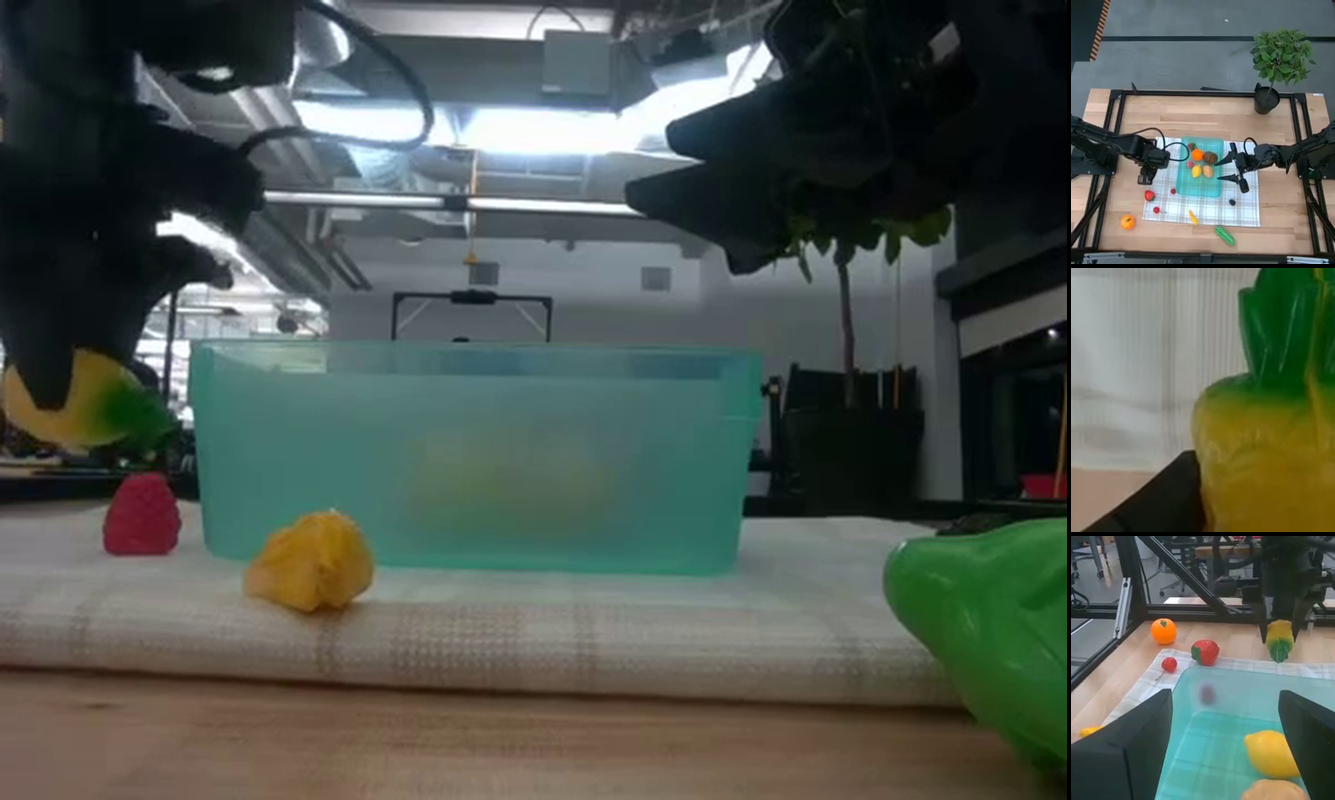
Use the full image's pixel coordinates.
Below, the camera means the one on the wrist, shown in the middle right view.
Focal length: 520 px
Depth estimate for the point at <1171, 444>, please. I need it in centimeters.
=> Approx. 16.4 centimeters
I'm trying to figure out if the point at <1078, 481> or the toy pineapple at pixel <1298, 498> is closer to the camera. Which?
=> The toy pineapple at pixel <1298, 498>
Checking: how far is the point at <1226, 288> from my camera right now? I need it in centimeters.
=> Approx. 14.9 centimeters
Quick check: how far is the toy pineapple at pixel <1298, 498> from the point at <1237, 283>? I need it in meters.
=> Approx. 0.082 meters
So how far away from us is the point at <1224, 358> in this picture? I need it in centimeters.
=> Approx. 15.4 centimeters
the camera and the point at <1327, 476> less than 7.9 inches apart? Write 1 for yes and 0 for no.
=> 1
